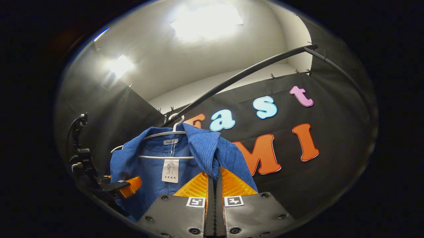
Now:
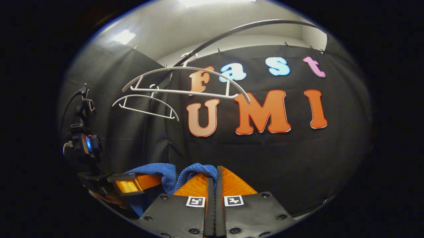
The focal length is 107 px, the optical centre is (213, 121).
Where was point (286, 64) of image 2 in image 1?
[273, 102]
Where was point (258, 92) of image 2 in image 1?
[247, 140]
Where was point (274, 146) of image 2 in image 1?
[266, 187]
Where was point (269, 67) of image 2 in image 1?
[257, 110]
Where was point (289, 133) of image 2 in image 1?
[279, 171]
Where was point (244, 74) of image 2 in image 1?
[233, 122]
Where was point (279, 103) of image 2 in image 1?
[268, 147]
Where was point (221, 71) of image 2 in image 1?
[211, 119]
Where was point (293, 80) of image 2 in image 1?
[281, 118]
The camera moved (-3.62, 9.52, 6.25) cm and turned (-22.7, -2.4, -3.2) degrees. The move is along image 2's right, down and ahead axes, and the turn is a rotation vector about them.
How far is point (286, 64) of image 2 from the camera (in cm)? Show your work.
In image 1: (273, 102)
Lens distortion: too large to triangulate
Depth ≈ 58.9 cm
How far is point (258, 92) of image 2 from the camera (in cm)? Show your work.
In image 1: (247, 140)
Lens distortion: too large to triangulate
Depth ≈ 67.9 cm
